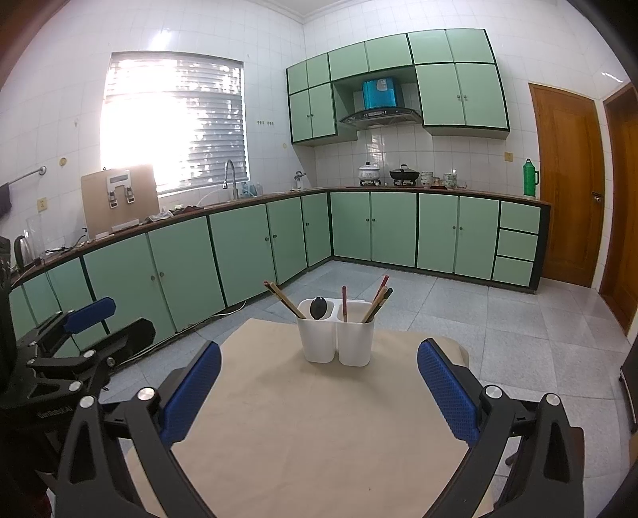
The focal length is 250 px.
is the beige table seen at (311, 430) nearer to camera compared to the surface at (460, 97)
Yes.
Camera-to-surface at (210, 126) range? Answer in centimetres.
178 centimetres, roughly.
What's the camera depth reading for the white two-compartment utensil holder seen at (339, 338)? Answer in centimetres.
Estimated at 46 centimetres.
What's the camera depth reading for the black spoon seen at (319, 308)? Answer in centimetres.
Roughly 50 centimetres.
